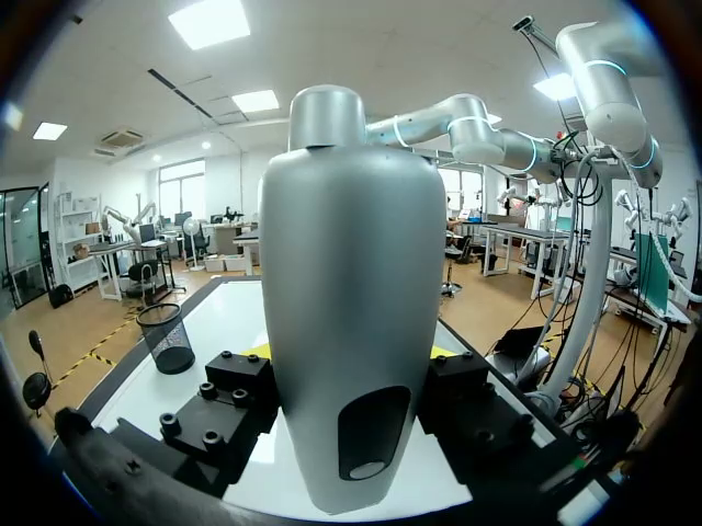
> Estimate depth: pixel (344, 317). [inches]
2.3 inches
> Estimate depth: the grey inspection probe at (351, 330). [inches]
2.3 inches
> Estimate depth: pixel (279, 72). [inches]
77.0 inches
